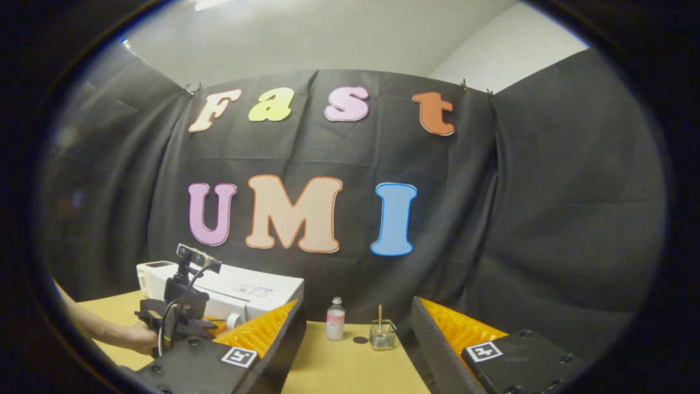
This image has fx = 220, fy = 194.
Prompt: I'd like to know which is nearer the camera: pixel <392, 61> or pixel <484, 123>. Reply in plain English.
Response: It looks like pixel <484, 123> is nearer.

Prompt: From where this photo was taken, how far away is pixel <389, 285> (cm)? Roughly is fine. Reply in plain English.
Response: Depth: 72 cm.

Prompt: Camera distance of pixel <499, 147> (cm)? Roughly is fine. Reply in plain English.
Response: Maybe 75 cm.

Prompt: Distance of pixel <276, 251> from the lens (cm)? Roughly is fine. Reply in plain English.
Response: Roughly 72 cm.

